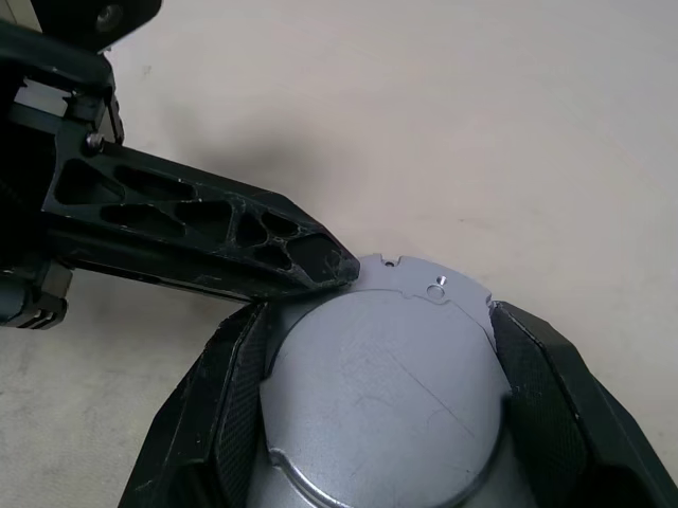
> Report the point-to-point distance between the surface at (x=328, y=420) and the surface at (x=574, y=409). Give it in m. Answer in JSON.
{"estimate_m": 0.044}
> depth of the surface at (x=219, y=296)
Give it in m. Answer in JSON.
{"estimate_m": 0.102}
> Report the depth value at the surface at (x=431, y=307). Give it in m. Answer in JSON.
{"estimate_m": 0.101}
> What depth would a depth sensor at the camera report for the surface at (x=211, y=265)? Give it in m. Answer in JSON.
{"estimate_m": 0.091}
